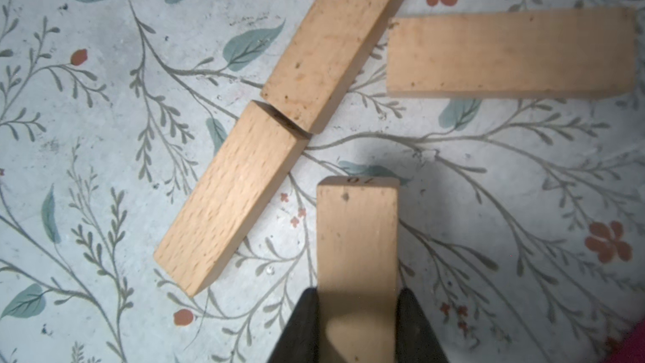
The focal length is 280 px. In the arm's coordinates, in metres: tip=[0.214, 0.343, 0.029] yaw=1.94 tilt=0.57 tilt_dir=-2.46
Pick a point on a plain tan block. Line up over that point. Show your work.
Plain tan block: at (357, 233)
Spot straight below the gripper: (362, 305)
Error right in the image: about 0.001 m
Error up in the image: about 0.025 m
Image right, in the arm's axes = (cos(yaw), sin(yaw)) = (cos(1.94), sin(1.94)) = (-0.361, 0.933)
Image up, in the arm's axes = (-sin(yaw), cos(yaw)) = (-0.933, -0.361)
Move = error right * image right + error up * image up = 0.001 * (-0.361, 0.933) + 0.025 * (-0.933, -0.361) = (-0.024, -0.008) m
Goal = tip + move = (0.214, 0.343) + (-0.024, -0.008) = (0.190, 0.335) m
Length of the move = sqrt((-0.024)^2 + (-0.008)^2) = 0.025 m
Lined up before the move (within 0.02 m)? 0.025 >= 0.02, so no
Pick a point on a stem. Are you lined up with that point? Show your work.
Stem: at (364, 139)
Spot straight below the gripper: (362, 305)
Error right in the image: about -0.003 m
Error up in the image: about 0.053 m
Image right, in the arm's axes = (cos(yaw), sin(yaw)) = (cos(1.94), sin(1.94)) = (-0.361, 0.933)
Image up, in the arm's axes = (-sin(yaw), cos(yaw)) = (-0.933, -0.361)
Move = error right * image right + error up * image up = -0.003 * (-0.361, 0.933) + 0.053 * (-0.933, -0.361) = (-0.048, -0.022) m
Goal = tip + move = (0.214, 0.343) + (-0.048, -0.022) = (0.166, 0.321) m
Length of the move = sqrt((-0.048)^2 + (-0.022)^2) = 0.053 m
Lined up (within 0.02 m)? 0.053 >= 0.02, so no
